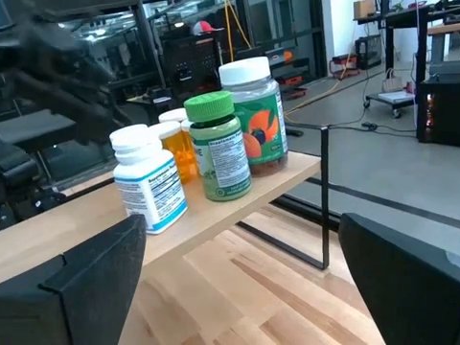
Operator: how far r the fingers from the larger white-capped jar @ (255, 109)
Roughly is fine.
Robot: 21 centimetres.
